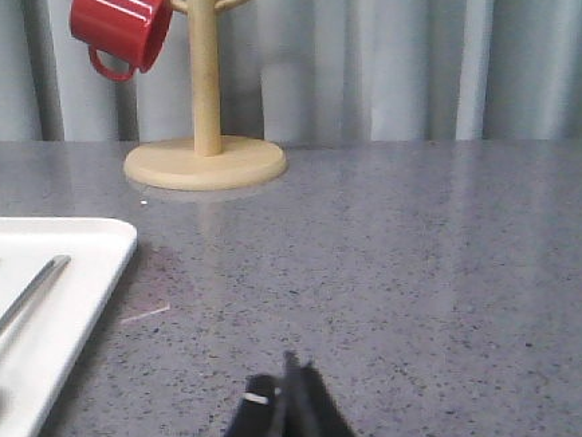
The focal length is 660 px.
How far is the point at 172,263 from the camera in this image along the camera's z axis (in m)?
0.410

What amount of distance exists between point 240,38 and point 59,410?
1.606 ft

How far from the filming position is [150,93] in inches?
26.93

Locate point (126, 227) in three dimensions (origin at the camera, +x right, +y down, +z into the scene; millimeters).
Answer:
(-107, 6, 429)

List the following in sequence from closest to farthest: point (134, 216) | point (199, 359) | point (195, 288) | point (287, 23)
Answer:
point (199, 359), point (195, 288), point (134, 216), point (287, 23)

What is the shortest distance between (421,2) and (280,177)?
9.22 inches

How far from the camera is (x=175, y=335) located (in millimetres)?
328

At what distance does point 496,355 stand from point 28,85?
559mm

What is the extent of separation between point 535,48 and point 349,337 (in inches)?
19.29

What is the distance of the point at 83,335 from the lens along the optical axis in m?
0.303

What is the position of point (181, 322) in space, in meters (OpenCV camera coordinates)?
(-0.057, 0.054, 0.341)

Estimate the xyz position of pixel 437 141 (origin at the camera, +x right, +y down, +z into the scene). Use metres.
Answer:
(0.157, -0.082, 0.715)

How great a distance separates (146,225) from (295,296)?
155mm

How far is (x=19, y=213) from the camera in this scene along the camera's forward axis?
497 millimetres

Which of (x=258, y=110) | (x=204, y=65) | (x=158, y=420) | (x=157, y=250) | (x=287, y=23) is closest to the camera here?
(x=158, y=420)

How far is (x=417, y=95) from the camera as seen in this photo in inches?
27.37

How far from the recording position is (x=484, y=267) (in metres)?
0.408

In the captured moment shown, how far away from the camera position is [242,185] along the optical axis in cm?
56.3

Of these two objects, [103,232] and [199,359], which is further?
[103,232]

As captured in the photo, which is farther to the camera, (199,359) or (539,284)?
(539,284)

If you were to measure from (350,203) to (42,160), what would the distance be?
0.315 metres

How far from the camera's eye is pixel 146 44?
0.561m

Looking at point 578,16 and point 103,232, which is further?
point 578,16
